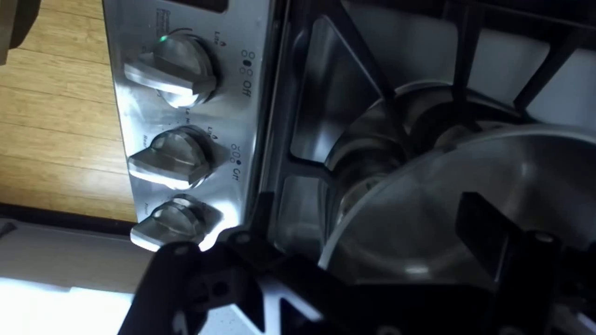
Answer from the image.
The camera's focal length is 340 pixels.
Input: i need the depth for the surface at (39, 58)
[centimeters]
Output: approximately 114.3 cm
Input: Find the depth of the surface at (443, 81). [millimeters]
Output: approximately 274 mm
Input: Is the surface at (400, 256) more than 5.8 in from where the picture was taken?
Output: yes
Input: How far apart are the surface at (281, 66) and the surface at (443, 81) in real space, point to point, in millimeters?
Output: approximately 132 mm
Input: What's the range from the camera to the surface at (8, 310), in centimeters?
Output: approximately 112.2 cm
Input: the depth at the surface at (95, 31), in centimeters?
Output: approximately 110.1 cm
